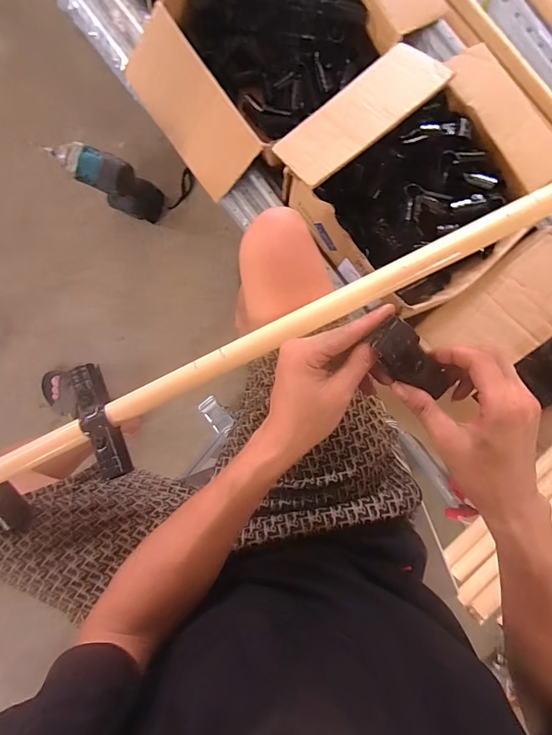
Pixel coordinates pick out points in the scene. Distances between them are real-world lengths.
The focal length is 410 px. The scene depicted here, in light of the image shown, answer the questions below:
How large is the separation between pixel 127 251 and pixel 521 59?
0.863 m

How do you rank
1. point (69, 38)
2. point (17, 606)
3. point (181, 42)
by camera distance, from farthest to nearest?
1. point (17, 606)
2. point (69, 38)
3. point (181, 42)

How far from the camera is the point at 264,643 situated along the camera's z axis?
0.990ft

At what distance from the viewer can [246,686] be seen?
26.6cm

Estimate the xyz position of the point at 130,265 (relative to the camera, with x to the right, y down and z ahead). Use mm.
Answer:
(-340, -238, 949)

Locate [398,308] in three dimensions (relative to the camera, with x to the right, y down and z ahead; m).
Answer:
(0.203, -0.098, 0.669)

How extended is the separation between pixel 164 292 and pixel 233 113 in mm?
436

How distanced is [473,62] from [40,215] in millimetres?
950

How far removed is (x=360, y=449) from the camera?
46.1cm

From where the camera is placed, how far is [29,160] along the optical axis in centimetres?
92.6

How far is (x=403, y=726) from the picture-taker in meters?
0.238

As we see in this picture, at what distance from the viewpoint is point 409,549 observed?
46.0 centimetres

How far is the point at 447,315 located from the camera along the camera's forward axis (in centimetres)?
70.7

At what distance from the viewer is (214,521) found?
1.173ft

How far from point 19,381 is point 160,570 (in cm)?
94.6

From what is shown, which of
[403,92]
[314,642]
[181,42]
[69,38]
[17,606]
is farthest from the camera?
[17,606]

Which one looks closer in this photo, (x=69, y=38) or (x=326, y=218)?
(x=326, y=218)

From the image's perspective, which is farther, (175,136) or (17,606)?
(17,606)

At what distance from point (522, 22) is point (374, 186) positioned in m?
0.426

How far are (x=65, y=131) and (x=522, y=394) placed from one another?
1082 mm

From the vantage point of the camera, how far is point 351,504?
449 mm

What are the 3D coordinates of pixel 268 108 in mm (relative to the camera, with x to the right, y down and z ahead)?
(-14, -485, 761)

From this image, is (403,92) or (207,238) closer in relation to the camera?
(403,92)
